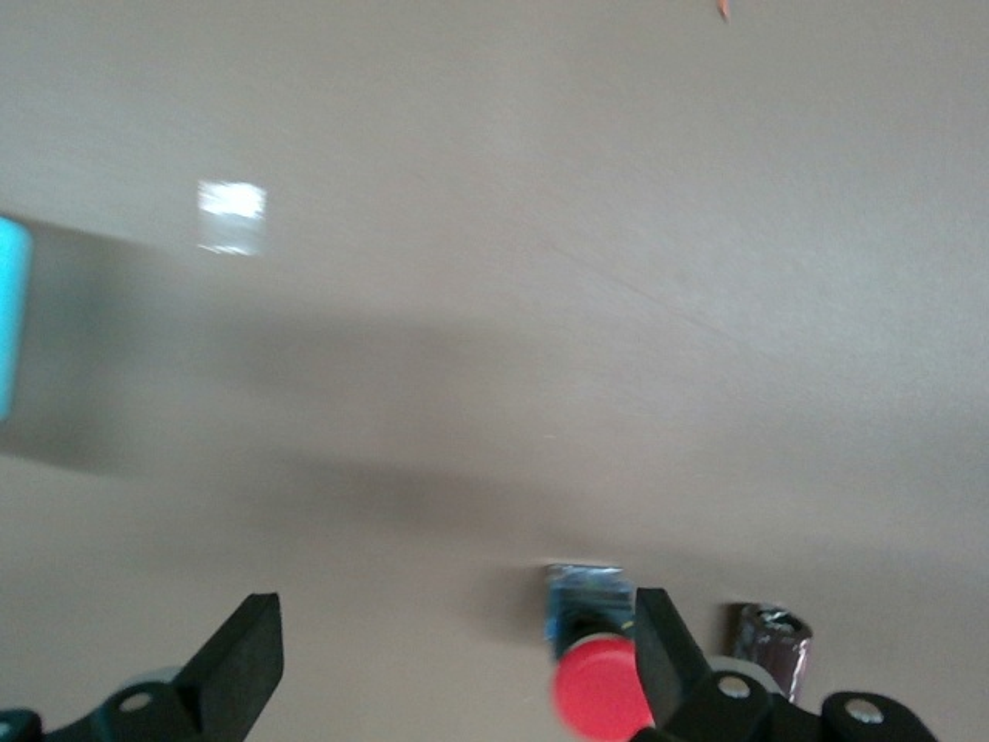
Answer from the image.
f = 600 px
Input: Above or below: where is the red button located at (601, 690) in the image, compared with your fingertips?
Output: below
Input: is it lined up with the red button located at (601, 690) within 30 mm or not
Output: no
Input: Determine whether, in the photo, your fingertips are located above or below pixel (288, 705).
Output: above
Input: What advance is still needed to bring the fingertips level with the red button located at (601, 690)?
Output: roughly 40 mm
